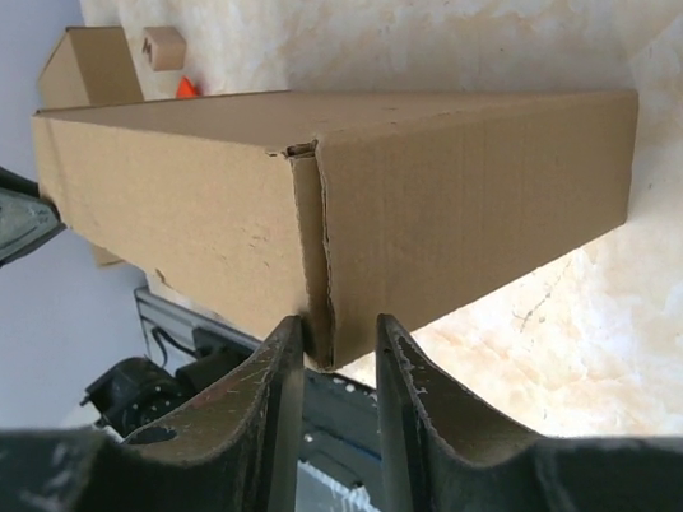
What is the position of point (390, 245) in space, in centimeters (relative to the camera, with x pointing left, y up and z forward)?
(-1.4, 0.3, 15.2)

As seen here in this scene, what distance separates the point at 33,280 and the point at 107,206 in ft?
1.993

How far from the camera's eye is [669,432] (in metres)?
0.267

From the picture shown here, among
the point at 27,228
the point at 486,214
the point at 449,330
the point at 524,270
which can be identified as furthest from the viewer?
the point at 449,330

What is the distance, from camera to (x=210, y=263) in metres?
0.177

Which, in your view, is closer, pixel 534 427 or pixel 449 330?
pixel 534 427

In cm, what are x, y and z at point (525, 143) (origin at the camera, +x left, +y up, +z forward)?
(-6.2, 3.8, 18.4)

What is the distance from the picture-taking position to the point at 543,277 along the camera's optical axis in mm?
298

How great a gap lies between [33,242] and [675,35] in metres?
0.351

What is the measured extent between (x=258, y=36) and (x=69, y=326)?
1.834 feet

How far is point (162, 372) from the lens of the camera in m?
0.563

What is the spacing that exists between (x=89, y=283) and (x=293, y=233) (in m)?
0.763

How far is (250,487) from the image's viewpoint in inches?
2.83

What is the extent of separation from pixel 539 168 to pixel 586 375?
6.00 inches

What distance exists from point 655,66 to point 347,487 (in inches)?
17.01

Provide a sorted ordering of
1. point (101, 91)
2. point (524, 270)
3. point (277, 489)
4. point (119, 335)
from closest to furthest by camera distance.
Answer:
point (277, 489), point (524, 270), point (101, 91), point (119, 335)

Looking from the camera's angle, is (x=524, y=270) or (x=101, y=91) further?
(x=101, y=91)

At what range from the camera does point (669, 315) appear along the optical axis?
0.251 m

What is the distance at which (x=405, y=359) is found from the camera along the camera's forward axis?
0.351ft

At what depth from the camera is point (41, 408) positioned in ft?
2.581

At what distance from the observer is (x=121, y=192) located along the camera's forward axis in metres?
0.226

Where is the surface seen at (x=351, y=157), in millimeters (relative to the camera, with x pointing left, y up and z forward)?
(-2, 24, 135)

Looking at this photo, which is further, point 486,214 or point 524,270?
point 524,270
